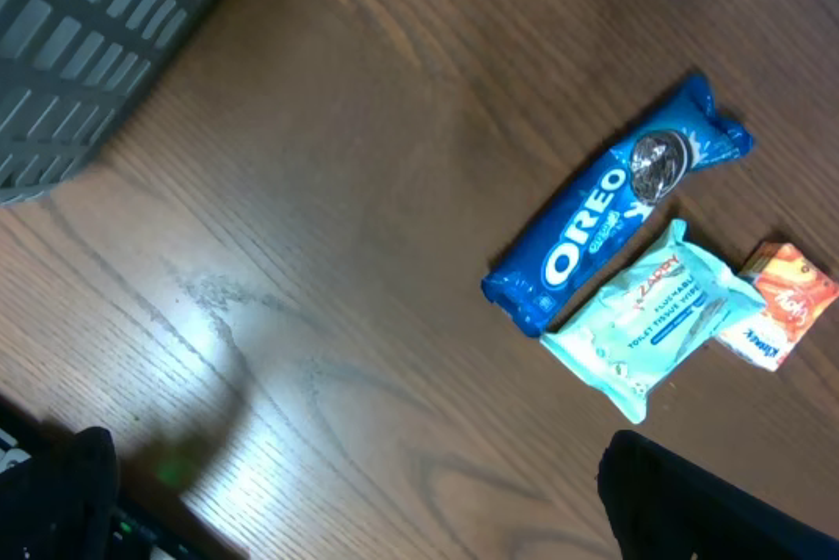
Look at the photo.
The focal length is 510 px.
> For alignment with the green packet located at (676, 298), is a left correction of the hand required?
No
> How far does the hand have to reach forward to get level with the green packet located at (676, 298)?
21.4 cm
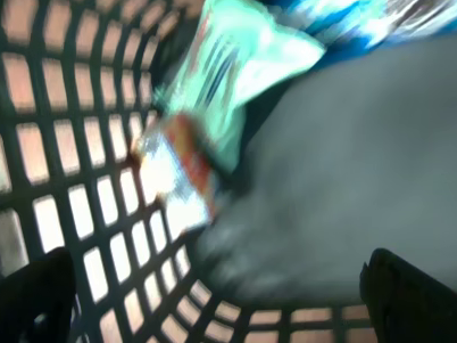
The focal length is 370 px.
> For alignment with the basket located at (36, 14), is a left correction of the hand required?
Yes
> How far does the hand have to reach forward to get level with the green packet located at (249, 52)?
14.5 cm
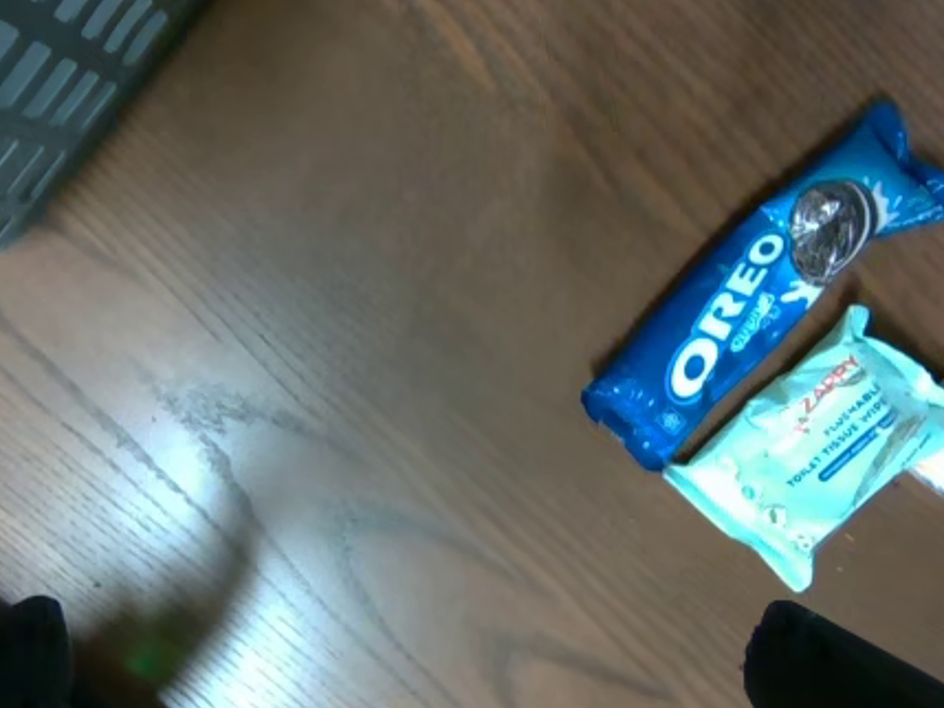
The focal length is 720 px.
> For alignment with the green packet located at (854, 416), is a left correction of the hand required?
No
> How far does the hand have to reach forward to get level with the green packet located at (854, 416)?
21.4 cm
